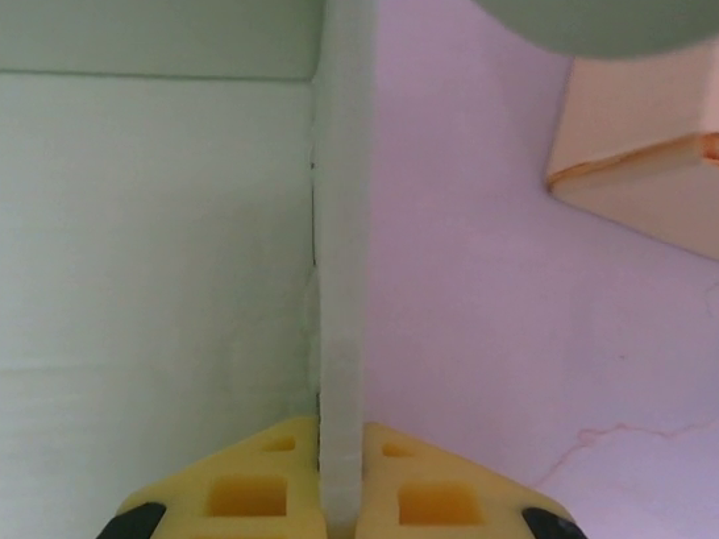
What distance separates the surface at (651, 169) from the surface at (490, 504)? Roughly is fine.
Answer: Straight-line distance, the surface at (651, 169) to the surface at (490, 504): 6 centimetres.
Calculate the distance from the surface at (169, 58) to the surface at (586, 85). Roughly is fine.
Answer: From the surface at (169, 58) to the surface at (586, 85) it is 8 centimetres.
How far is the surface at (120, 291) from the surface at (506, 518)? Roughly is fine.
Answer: The distance of the surface at (120, 291) from the surface at (506, 518) is about 7 centimetres.
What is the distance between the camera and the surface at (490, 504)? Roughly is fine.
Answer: The surface at (490, 504) has a depth from the camera of 7 centimetres.
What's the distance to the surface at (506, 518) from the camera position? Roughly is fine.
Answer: Relative to the camera, the surface at (506, 518) sits at a depth of 6 centimetres.
